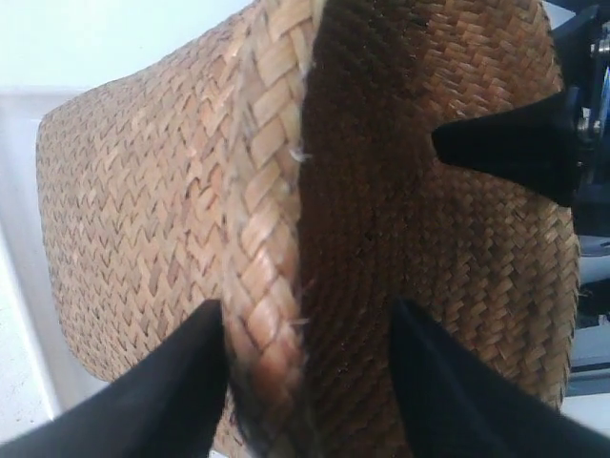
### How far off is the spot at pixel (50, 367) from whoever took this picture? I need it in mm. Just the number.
280

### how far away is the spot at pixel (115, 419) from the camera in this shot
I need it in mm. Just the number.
68

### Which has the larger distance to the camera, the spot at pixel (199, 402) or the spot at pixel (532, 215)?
spot at pixel (532, 215)

